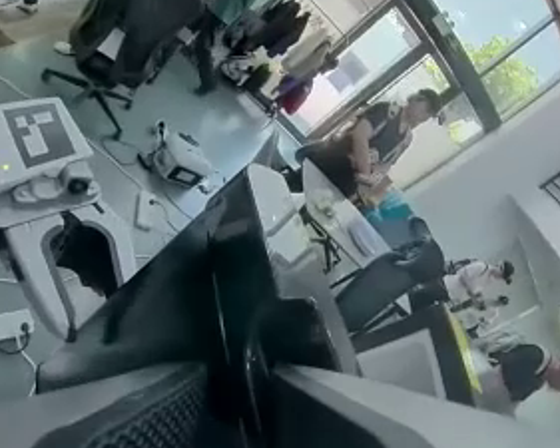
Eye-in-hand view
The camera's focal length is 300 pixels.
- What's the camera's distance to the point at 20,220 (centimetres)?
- 19 centimetres
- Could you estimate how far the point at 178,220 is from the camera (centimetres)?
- 184 centimetres
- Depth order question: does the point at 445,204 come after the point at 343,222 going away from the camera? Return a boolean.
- true
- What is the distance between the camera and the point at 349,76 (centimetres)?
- 402 centimetres
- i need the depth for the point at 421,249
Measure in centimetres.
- 118 centimetres
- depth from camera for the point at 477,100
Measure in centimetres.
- 400 centimetres
